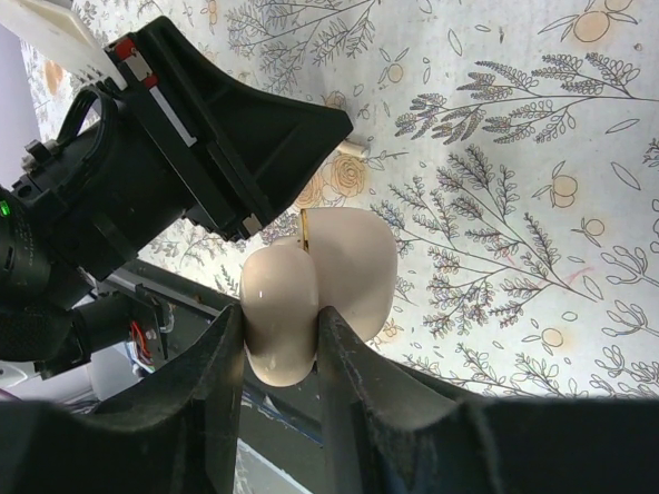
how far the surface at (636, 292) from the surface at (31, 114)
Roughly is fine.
86 cm
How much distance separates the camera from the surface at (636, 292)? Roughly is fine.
20 cm
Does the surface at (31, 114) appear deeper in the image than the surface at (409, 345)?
yes
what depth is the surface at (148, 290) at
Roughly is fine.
55 cm
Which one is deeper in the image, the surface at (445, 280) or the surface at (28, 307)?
the surface at (445, 280)
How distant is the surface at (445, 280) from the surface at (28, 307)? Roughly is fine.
20 cm
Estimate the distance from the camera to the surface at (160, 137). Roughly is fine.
19 cm
